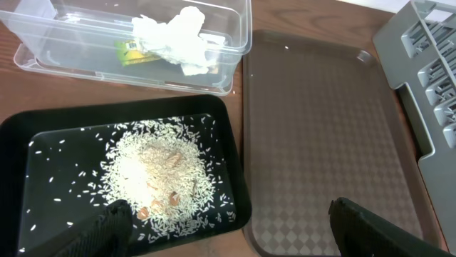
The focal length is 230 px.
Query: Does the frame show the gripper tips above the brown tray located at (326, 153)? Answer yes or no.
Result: No.
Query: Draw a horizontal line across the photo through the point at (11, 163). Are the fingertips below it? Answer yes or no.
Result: Yes.
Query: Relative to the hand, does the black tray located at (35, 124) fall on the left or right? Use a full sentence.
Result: Compared with the jaws, the black tray located at (35, 124) is off to the left.
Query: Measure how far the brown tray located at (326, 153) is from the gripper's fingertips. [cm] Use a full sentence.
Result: The Euclidean distance from the gripper fingertips to the brown tray located at (326, 153) is 32.4 cm.
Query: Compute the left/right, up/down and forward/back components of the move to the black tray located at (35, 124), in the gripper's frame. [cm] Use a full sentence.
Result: The TCP reaches the black tray located at (35, 124) after a tool-frame translation of 24.7 cm left, 5.1 cm down and 19.3 cm forward.
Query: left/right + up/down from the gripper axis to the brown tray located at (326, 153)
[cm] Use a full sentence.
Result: Aligning the claw with the brown tray located at (326, 153) in the end effector's frame takes 15.8 cm right and 12.9 cm down.
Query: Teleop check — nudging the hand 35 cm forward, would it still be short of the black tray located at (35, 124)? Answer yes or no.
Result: No.
